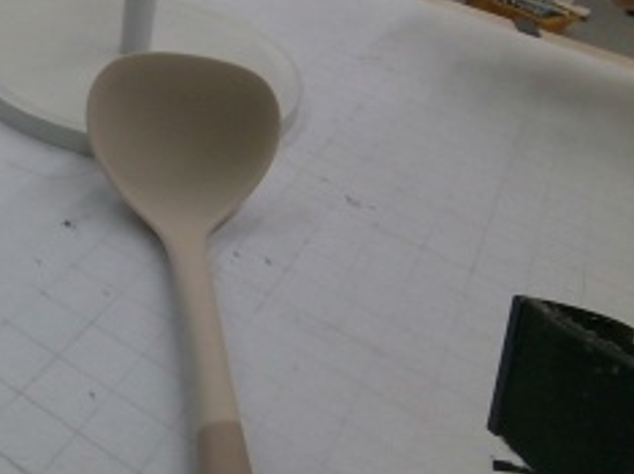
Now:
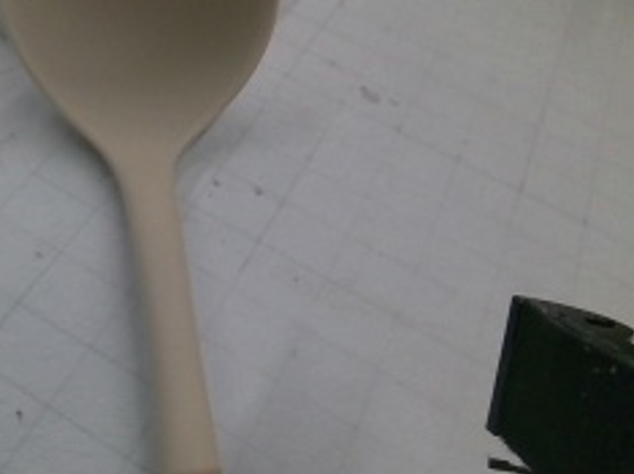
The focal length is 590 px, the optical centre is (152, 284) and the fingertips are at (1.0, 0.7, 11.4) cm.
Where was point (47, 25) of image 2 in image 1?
[119, 141]
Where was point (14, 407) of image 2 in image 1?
[88, 390]
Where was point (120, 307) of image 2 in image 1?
[165, 330]
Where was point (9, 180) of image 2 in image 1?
[84, 244]
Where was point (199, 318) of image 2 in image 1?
[224, 341]
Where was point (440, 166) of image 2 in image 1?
[408, 251]
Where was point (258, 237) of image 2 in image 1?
[268, 291]
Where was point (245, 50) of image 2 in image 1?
[258, 157]
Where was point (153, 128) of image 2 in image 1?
[191, 209]
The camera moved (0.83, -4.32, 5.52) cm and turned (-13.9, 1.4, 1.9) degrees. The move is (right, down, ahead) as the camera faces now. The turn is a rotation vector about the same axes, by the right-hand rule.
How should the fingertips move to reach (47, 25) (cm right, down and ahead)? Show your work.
Same point in image 1: (119, 141)
Lens distortion: small
Without the rotation = (119, 141) rotated by (13.9, -1.4, -1.9) degrees = (93, -22)
Disparity in y = -22 - 25 = -47 px
Pixels from centre = -22 - 284 = -306 px
Depth = (focal length · move down - pixels from centre · move ahead) / disparity = (590 · (-4.32) - (-306) · 5.52) / (-47) = (-2548.8 - (-1689.12)) / (-47) = -859.68 / (-47) = 18.3 cm
Right of the camera = (x - centre x) · depth / focal length = (47 - 152) · 18.3 / 590 = -3.3 cm
Down from the camera = (y - centre y) · depth / focal length = (25 - 284) · 18.3 / 590 = -8.0 cm
From the fingertips = (right, down, depth) - fingertips = (-3.3, -8.0, 18.3) - (1.0, 0.7, 11.4) = (-4.3, -8.7, 6.9) cm
Between the fingers? no
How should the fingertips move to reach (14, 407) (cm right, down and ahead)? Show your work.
Same point in image 1: (88, 390)
Lens distortion: small
Without the rotation = (88, 390) rotated by (13.9, -1.4, -1.9) degrees = (75, 248)
Disparity in y = 248 - 407 = -159 px
Pixels from centre = 248 - 284 = -36 px
Depth = (focal length · move down - pixels from centre · move ahead) / disparity = (590 · (-4.32) - (-36) · 5.52) / (-159) = (-2548.8 - (-198.72)) / (-159) = -2350.08 / (-159) = 14.8 cm
Right of the camera = (x - centre x) · depth / focal length = (14 - 152) · 14.8 / 590 = -3.5 cm
Down from the camera = (y - centre y) · depth / focal length = (407 - 284) · 14.8 / 590 = 3.1 cm
From the fingertips = (right, down, depth) - fingertips = (-3.5, 3.1, 14.8) - (1.0, 0.7, 11.4) = (-4.5, 2.4, 3.4) cm
Between the fingers? no
